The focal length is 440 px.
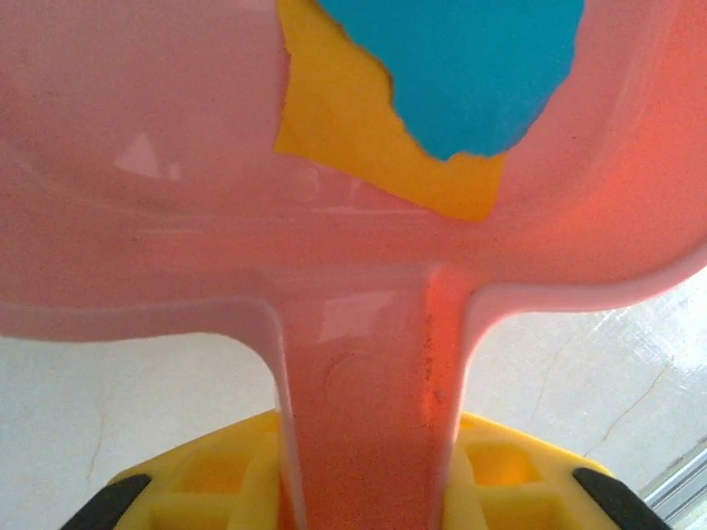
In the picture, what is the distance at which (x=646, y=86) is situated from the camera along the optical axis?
0.082 m

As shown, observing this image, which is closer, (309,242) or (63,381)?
(309,242)

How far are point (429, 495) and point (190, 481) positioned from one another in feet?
0.119

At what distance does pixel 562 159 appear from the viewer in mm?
88

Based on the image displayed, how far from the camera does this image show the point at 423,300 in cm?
6.3

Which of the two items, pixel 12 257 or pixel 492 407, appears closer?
pixel 12 257

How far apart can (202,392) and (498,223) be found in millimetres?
87

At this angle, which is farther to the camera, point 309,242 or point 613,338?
point 613,338

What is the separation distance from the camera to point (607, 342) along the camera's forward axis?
161 millimetres

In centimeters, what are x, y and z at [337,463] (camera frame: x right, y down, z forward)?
(-0.2, 3.0, 6.4)

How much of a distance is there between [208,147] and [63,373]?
0.067 meters

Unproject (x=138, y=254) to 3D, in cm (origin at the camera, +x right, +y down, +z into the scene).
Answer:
(-3.5, -0.2, 7.0)

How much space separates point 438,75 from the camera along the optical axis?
0.082 m

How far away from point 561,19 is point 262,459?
0.094 metres

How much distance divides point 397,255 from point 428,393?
0.88 inches

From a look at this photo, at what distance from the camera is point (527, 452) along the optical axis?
0.067m

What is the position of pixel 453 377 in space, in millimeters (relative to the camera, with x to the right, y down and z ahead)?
(14, 16, 63)

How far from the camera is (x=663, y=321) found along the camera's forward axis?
0.165 meters

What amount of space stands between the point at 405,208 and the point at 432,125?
0.017m

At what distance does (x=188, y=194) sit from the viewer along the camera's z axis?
82mm

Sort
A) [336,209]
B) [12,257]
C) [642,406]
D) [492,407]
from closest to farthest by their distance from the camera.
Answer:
[12,257], [336,209], [492,407], [642,406]

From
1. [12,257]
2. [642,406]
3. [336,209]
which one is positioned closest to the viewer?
[12,257]

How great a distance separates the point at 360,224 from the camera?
8.3cm
